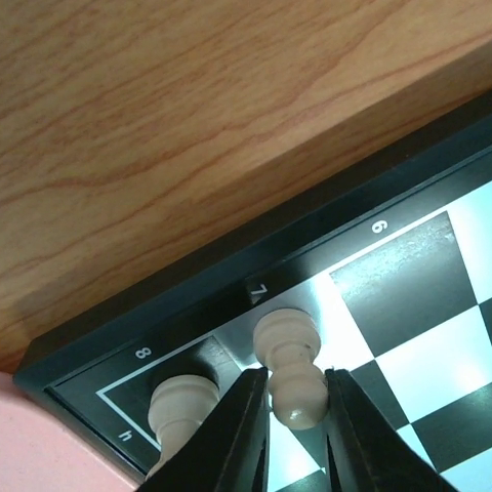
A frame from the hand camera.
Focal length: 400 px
Operator: The pawn at (285, 337), left or right of the fingertips, and how much? [centimeters] Return JSON. Positive means right.
Robot: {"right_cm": -0.3}
